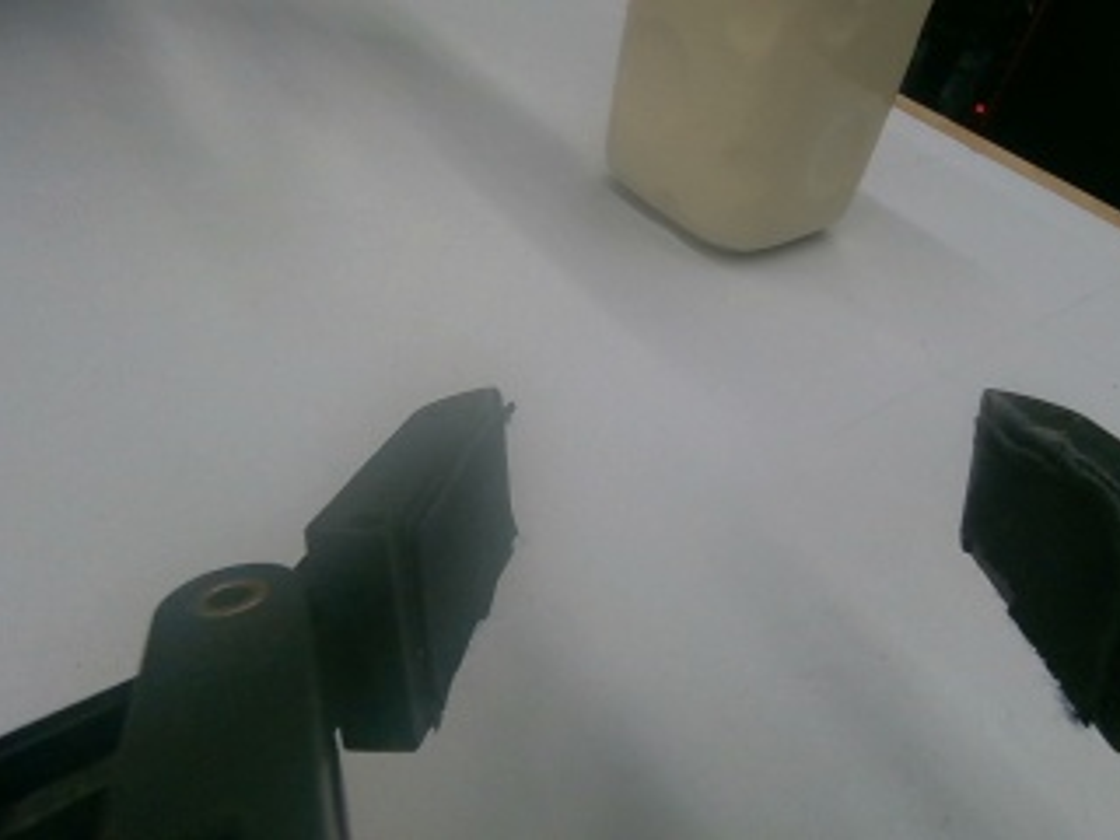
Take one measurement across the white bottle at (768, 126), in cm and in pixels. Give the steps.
Real span ≈ 9.6 cm
Endpoints: (610, 126), (880, 126)
Span in pixels = 880 - 610 = 270 px
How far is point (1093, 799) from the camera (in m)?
0.15
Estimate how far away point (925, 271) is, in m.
0.31
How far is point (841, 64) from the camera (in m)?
0.23
